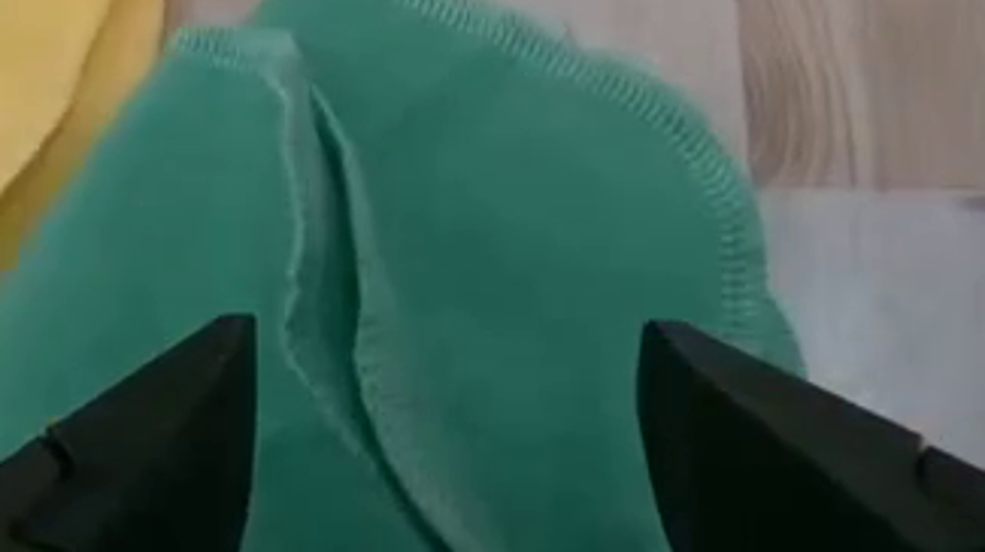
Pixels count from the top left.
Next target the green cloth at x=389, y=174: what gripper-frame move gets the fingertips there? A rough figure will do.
1 centimetre to the left, then 1 centimetre up, then 3 centimetres forward.
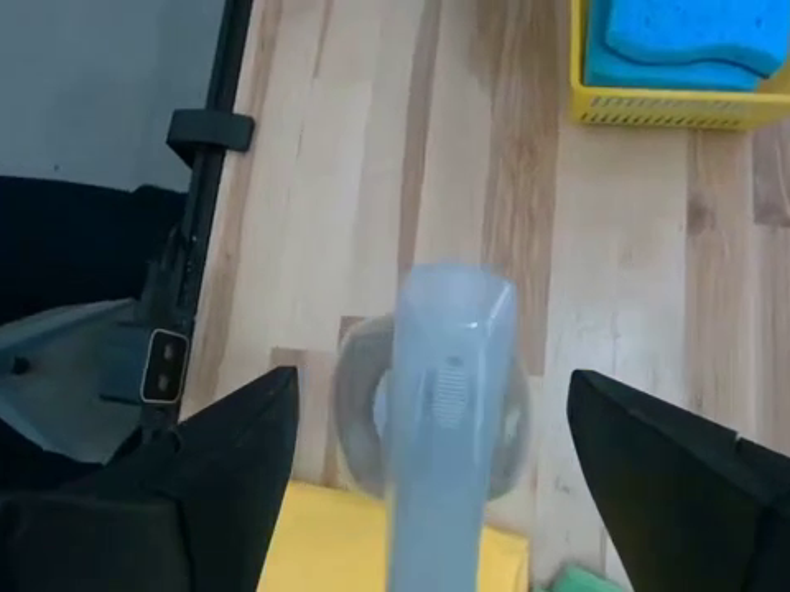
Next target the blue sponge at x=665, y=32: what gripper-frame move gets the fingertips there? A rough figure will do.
16 centimetres to the right, then 9 centimetres up, then 26 centimetres forward.
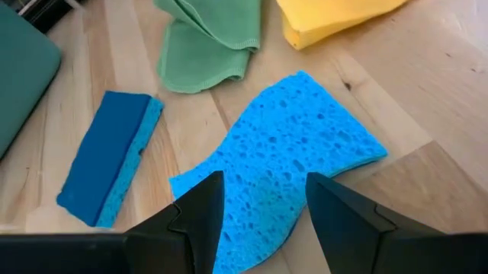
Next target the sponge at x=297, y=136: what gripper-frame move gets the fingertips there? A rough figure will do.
2 centimetres to the right, then 1 centimetre up, then 2 centimetres forward.
